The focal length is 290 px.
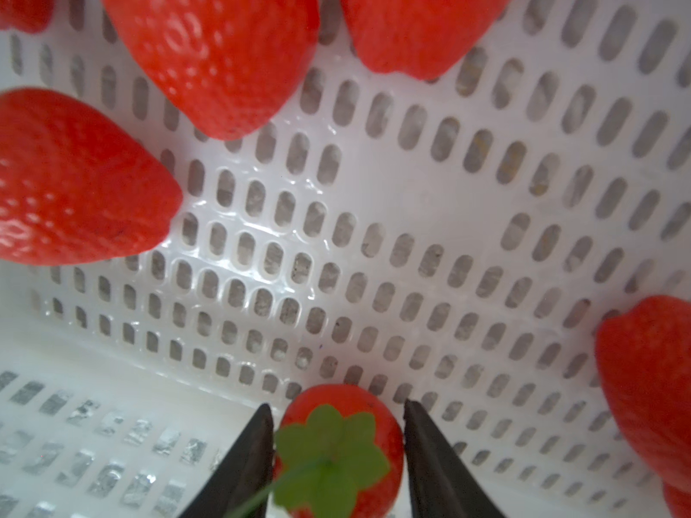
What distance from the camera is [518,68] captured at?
0.076 m

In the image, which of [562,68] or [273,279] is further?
[273,279]

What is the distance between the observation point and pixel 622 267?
0.300 ft

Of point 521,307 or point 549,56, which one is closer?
point 549,56

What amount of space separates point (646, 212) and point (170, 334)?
0.165 meters

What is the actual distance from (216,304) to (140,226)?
0.040 m

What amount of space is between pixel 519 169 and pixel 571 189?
0.016m

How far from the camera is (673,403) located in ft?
0.249

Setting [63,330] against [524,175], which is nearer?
[524,175]

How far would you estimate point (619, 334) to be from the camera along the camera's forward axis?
0.090m

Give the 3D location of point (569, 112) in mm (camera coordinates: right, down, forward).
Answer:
(60, -36, 78)

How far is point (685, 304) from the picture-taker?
8.6 centimetres

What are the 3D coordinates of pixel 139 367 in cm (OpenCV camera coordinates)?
(-8.7, 4.2, 12.1)

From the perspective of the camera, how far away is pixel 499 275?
0.097 metres

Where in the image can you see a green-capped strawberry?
(338, 449)

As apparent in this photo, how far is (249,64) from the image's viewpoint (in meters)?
0.057

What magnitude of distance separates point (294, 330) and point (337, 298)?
0.072 feet

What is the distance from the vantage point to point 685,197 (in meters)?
0.081
